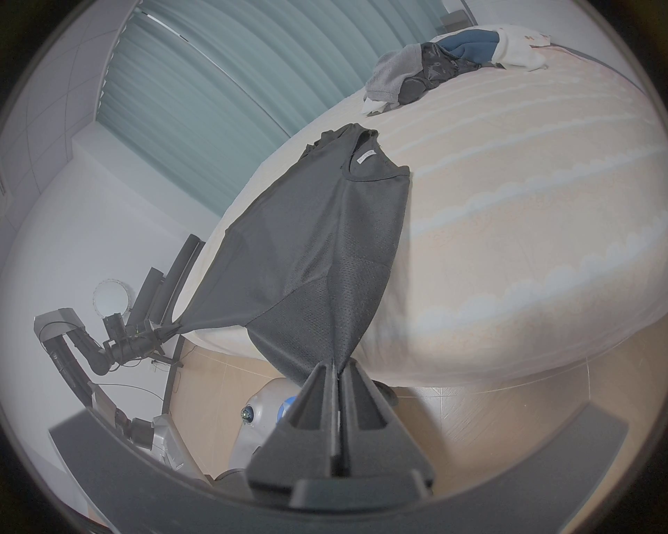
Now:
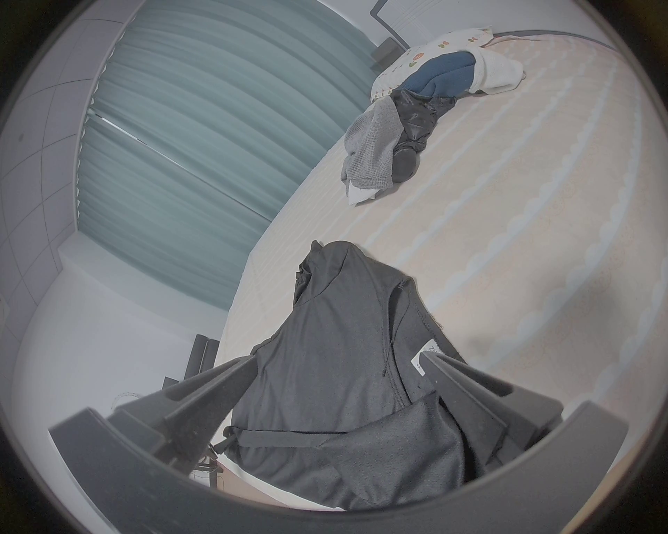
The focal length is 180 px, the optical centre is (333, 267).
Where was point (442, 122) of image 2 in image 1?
[459, 76]
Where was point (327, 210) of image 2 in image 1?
[344, 121]
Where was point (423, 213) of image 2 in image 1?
[408, 118]
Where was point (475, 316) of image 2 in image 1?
[412, 157]
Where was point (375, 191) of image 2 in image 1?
[382, 103]
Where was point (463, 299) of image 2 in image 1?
[409, 151]
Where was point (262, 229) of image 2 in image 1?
[280, 145]
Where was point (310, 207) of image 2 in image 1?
[330, 122]
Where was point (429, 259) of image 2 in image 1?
[398, 137]
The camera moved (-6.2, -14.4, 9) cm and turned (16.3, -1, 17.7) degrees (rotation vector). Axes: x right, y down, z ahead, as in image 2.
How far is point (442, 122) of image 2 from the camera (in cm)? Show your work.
Match in image 1: (459, 76)
Lens distortion: too large to triangulate
Depth by eye ≈ 28.0 cm
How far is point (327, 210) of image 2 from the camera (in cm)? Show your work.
Match in image 1: (344, 121)
Lens distortion: too large to triangulate
Depth by eye ≈ 50.5 cm
